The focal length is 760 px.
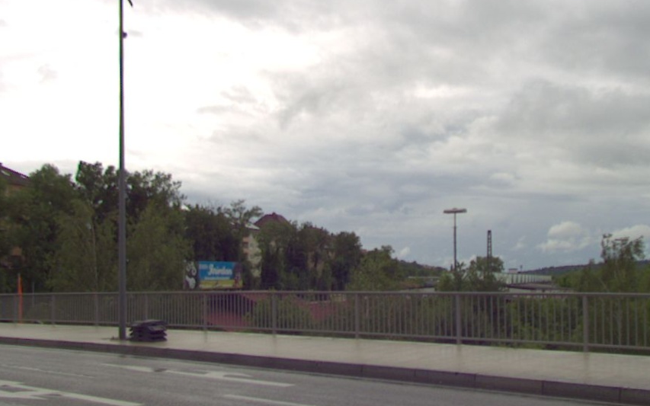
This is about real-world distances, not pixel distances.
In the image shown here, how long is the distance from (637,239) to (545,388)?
35.3 meters

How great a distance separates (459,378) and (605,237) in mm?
35765

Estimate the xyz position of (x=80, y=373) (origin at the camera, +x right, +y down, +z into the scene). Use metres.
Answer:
(-3.88, 2.63, 11.84)

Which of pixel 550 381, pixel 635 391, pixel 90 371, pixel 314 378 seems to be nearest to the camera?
pixel 635 391

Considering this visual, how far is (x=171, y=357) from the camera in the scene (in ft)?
48.5

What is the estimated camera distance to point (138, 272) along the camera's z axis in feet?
116

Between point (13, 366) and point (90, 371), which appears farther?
point (13, 366)

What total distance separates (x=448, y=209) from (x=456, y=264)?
112 ft

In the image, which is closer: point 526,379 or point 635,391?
point 635,391

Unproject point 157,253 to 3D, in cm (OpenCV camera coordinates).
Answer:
(-789, 231, 3556)

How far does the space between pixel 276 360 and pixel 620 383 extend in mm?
5919

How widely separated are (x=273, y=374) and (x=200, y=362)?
3091 mm

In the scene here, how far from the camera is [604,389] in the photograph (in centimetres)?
942

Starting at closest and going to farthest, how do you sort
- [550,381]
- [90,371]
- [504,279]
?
[550,381]
[90,371]
[504,279]

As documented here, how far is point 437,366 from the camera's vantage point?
11281mm

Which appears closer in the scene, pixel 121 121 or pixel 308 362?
pixel 308 362

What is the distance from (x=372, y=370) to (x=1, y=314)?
61.0 feet

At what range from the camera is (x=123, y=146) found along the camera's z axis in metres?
17.7

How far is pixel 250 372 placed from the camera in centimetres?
1194

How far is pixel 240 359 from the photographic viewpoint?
44.9 ft

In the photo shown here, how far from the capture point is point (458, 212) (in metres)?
43.3

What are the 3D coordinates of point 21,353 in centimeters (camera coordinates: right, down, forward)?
(-660, 319, 1629)

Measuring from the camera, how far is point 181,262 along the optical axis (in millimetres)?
36887
